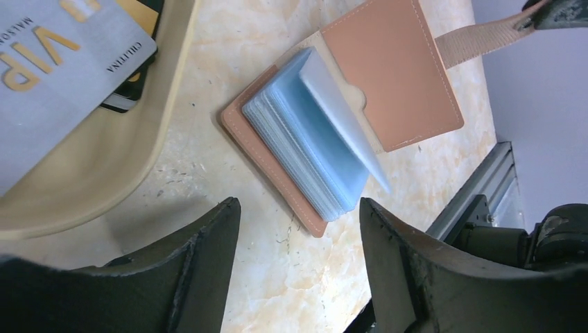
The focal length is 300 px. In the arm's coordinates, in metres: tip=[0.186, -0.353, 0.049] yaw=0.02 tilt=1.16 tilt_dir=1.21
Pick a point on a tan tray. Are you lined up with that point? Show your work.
Tan tray: pixel (96, 166)
Where the gripper would land if it went straight down: (256, 206)
Offset right in the picture ≈ -0.082 m
Offset up in the picture ≈ 0.016 m
Picture right, in the arm's axes = (cos(yaw), sin(yaw)) = (cos(0.02), sin(0.02)) = (1.000, 0.020)
Picture up, in the arm's axes = (-sin(yaw), cos(yaw)) = (-0.020, 1.000)
Move = offset right × picture right + offset up × picture up = -0.082 × (1.000, 0.020) + 0.016 × (-0.020, 1.000) = (-0.082, 0.014) m
Goal = tip + move = (0.186, -0.353) + (-0.082, 0.014) = (0.104, -0.339) m
Distance to move = √((-0.082)² + 0.014²) = 0.083 m
Lined up (within 0.02 m)? 0.083 ≥ 0.02, so no
